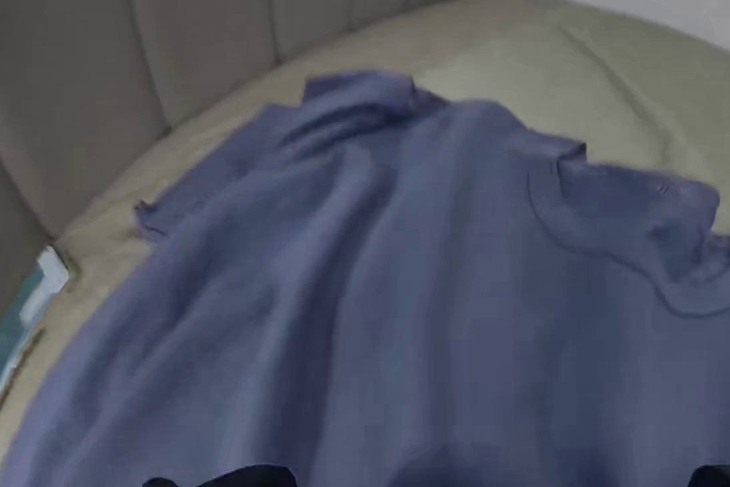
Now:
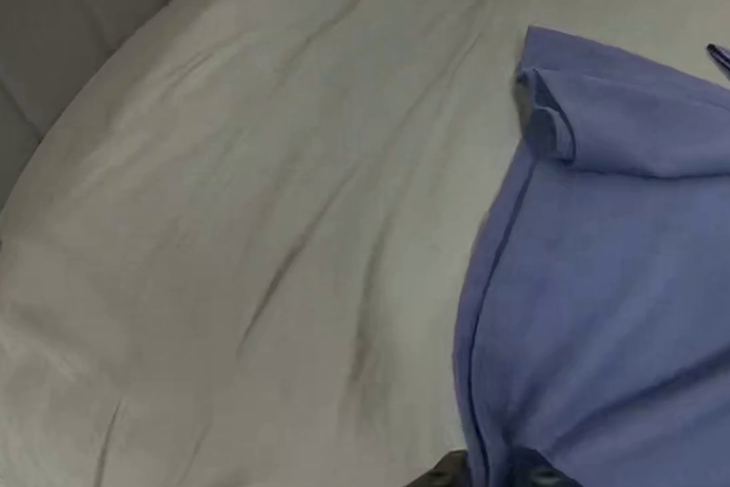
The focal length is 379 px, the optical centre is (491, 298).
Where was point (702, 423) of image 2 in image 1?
out of view
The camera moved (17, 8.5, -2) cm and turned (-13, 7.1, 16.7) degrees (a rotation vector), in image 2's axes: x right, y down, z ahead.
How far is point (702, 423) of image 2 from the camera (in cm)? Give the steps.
Same point in image 1: out of view, so can't triangulate
Depth by eye ≈ 13.2 cm
